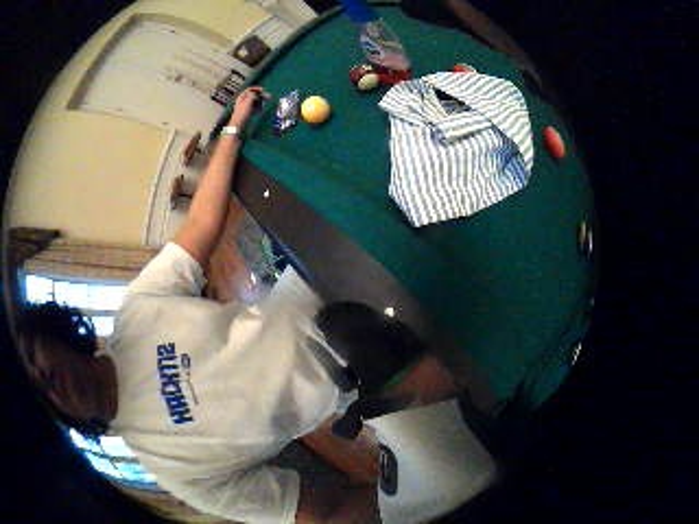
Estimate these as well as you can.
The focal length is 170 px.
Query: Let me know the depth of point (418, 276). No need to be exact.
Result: It's roughly 16 cm from the lens.
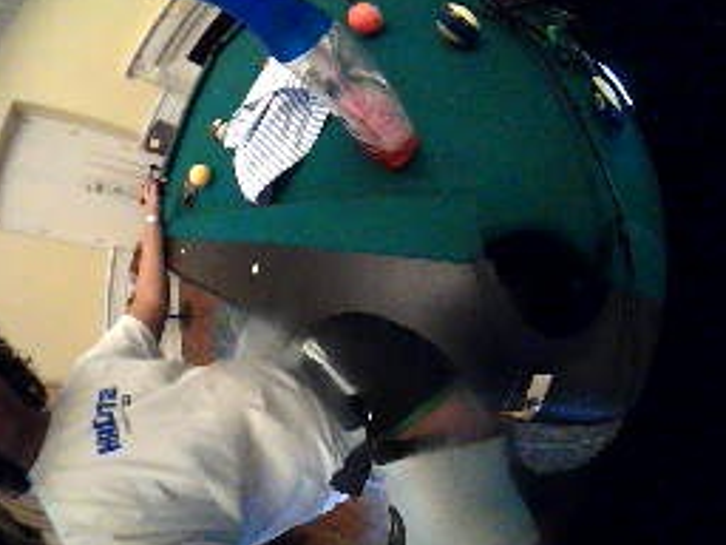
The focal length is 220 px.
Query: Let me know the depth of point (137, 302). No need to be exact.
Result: It's roughly 34 cm from the lens.
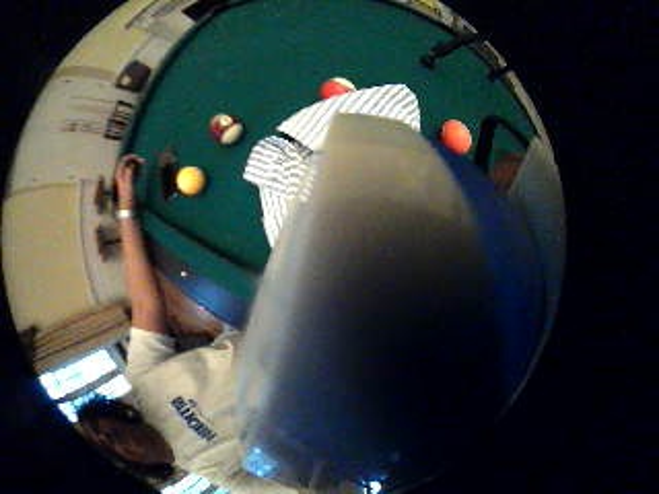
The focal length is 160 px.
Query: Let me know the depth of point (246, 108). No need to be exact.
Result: It's roughly 25 cm from the lens.
